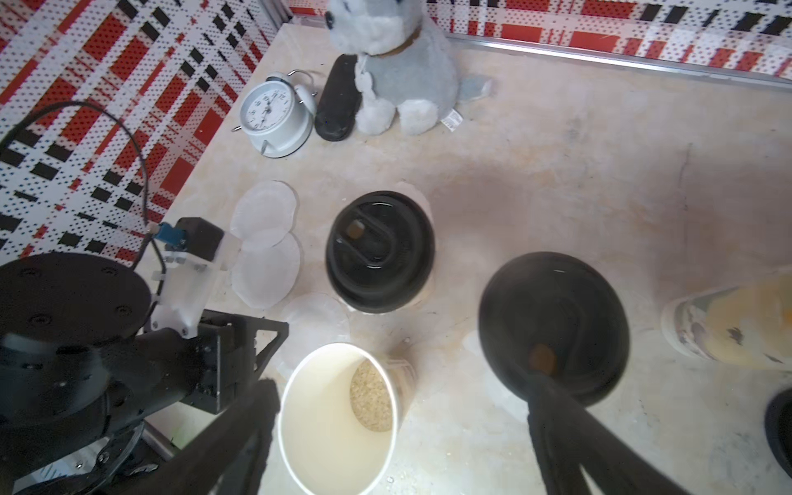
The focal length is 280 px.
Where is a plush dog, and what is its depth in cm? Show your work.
Location: (405, 71)
Edge pixels: (355, 72), (449, 44)
Apparent size = sqrt((449 - 355)^2 + (72 - 44)^2) = 98 px
Real size ≈ 13.3 cm
Depth = focal length * real size / apparent size = 280 * 13.3 / 98 = 38.0 cm
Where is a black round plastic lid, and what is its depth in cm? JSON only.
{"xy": [551, 310], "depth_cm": 16.9}
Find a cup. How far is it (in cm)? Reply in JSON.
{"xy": [336, 456], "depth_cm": 22.2}
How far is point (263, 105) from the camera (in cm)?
47.9
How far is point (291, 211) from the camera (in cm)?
44.9
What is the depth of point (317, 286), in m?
0.406
